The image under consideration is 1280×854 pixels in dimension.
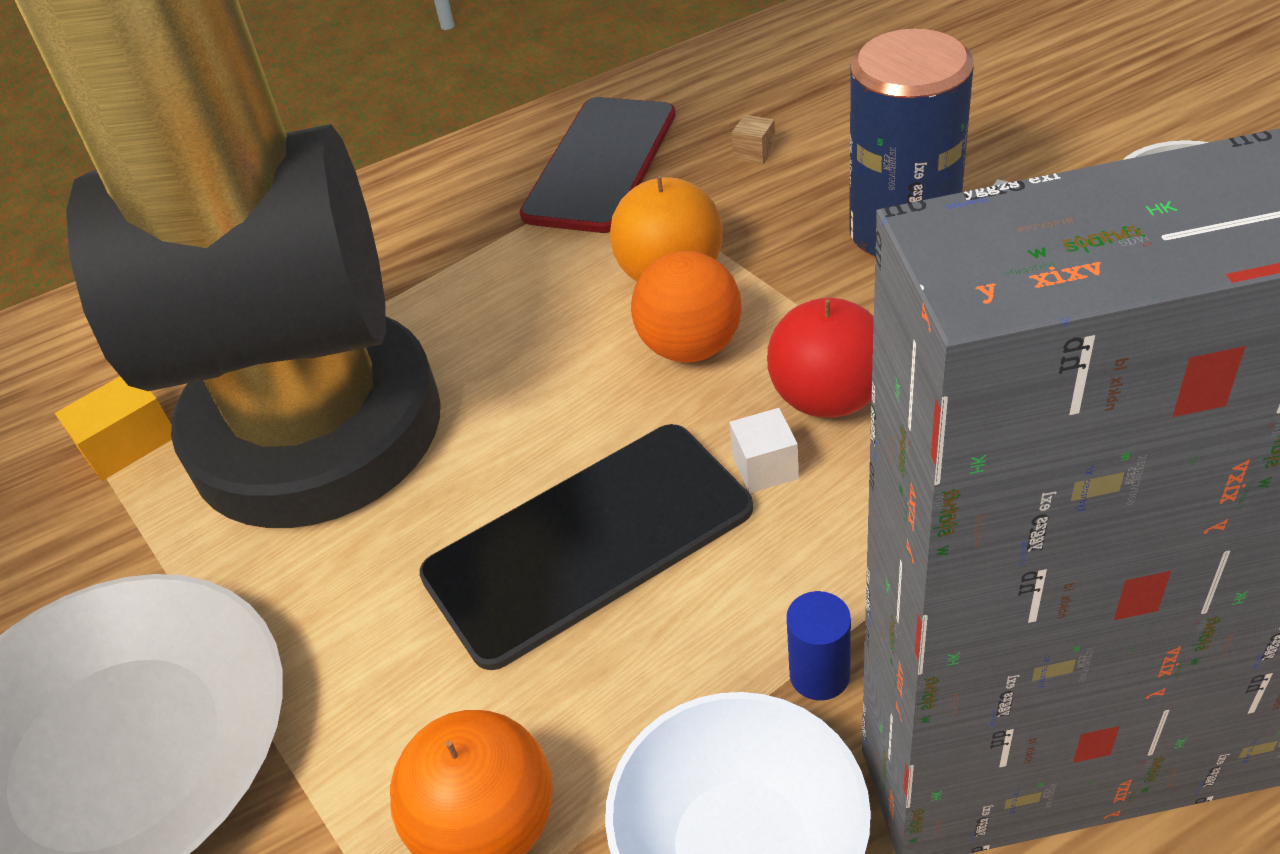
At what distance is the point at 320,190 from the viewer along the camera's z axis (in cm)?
55.8

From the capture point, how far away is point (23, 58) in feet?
8.470

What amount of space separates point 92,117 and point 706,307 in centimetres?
31.0

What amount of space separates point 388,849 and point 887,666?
9.25 inches

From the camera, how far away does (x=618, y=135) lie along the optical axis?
0.855 meters

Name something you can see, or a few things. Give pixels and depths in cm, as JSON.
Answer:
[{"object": "cylinder", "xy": [819, 645], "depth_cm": 51.5}]

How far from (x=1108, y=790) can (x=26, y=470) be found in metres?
0.595

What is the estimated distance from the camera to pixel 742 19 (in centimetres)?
95.9

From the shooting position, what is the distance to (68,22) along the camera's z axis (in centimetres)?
48.5

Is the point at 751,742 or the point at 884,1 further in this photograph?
the point at 884,1

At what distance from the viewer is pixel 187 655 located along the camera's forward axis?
1.960 ft

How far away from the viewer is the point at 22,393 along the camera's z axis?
0.756m

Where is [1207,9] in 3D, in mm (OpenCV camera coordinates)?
(411, -303, 891)

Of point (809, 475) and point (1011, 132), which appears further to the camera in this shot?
point (1011, 132)

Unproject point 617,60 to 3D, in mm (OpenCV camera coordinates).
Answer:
(-42, -684, 2295)

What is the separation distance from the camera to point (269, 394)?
2.030 feet

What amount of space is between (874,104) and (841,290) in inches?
4.49

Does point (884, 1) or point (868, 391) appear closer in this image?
point (868, 391)
